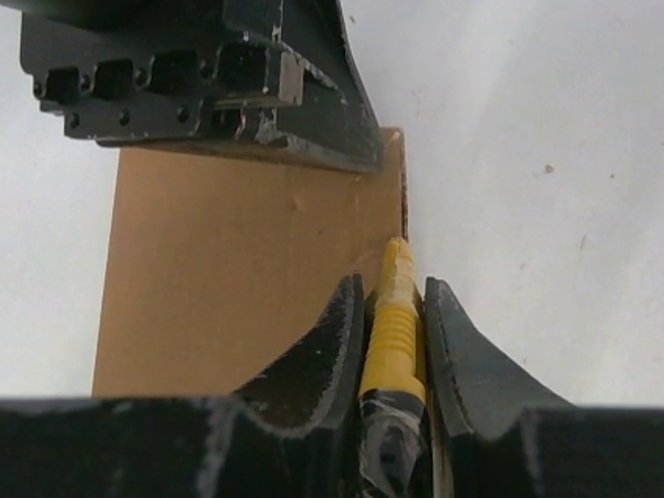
Input: What distance is there between point (646, 35) and point (300, 401)? Report lengths in m. Just the number.
Output: 0.280
Input: What's the distance from my viewpoint to point (613, 394)? Report lengths in m. Just the number.
Output: 0.243
Input: How far does the camera sit from point (300, 401)? Report lengths in m. Just the number.
Output: 0.079
